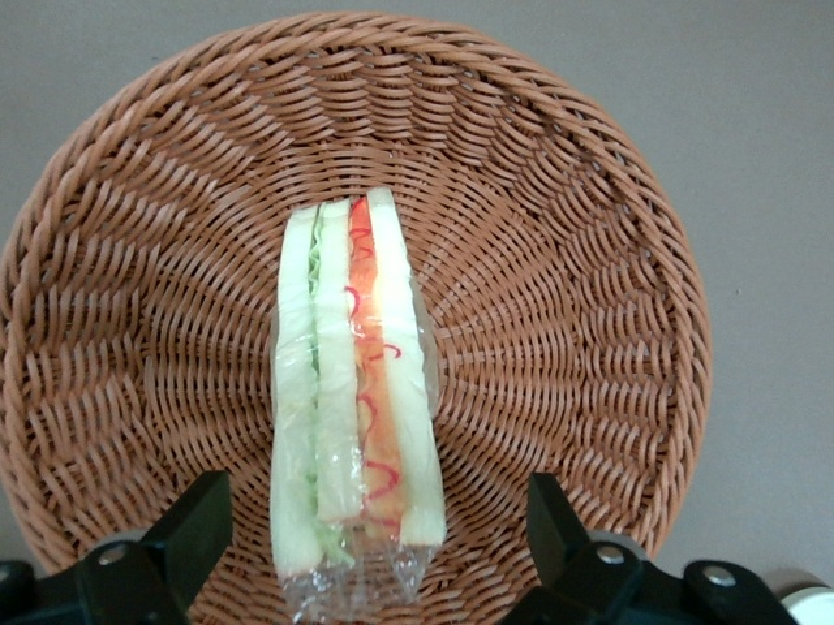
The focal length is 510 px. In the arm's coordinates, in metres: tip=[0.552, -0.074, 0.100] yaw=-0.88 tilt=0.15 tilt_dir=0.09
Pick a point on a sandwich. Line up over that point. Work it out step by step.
Sandwich: pixel (355, 389)
Where the gripper would land: (383, 480)
Gap right in the image: about -0.008 m
Gap up in the image: about 0.031 m
Image right, in the arm's axes = (cos(yaw), sin(yaw)) = (cos(-0.88), sin(-0.88)) = (0.637, -0.771)
Image up, in the arm's axes = (-sin(yaw), cos(yaw)) = (0.771, 0.637)
Move = gap right * image right + gap up * image up = -0.008 * (0.637, -0.771) + 0.031 * (0.771, 0.637) = (0.019, 0.026) m
Target = tip + move = (0.552, -0.074) + (0.019, 0.026) = (0.571, -0.048) m
Distance to move = sqrt(0.019^2 + 0.026^2) = 0.032 m
Already lined up (within 0.02 m)? 0.032 >= 0.02, so no
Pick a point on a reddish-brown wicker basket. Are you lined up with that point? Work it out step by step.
Reddish-brown wicker basket: pixel (588, 259)
Where the gripper would land: (383, 480)
Gap right in the image: about 0.100 m
Gap up in the image: about 0.076 m
Image right, in the arm's axes = (cos(yaw), sin(yaw)) = (cos(-0.88), sin(-0.88)) = (0.637, -0.771)
Image up, in the arm's axes = (-sin(yaw), cos(yaw)) = (0.771, 0.637)
Move = gap right * image right + gap up * image up = 0.100 * (0.637, -0.771) + 0.076 * (0.771, 0.637) = (0.122, -0.029) m
Target = tip + move = (0.552, -0.074) + (0.122, -0.029) = (0.674, -0.103) m
Distance to move = sqrt(0.122^2 + (-0.029)^2) = 0.125 m
Lined up (within 0.02 m)? 0.125 >= 0.02, so no
